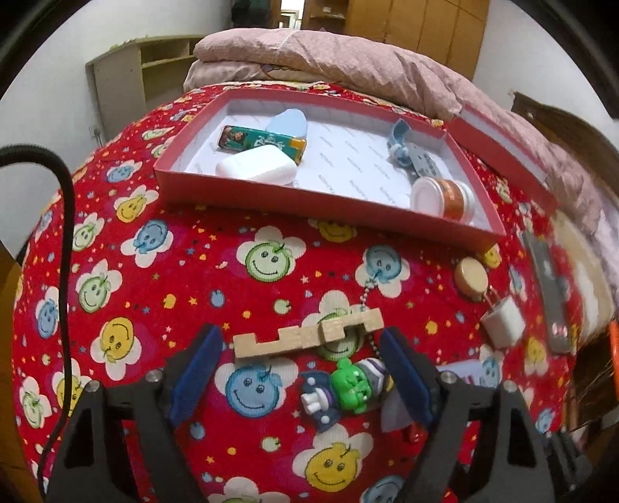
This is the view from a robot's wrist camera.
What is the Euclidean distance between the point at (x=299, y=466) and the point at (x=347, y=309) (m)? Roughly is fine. ~0.09 m
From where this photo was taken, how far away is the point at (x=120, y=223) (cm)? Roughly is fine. ~14 cm
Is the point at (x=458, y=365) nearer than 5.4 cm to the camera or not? no
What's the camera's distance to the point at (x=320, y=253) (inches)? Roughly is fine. ~6 in
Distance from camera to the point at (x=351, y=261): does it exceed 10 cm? yes
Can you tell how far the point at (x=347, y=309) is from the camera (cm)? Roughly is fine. ~13 cm
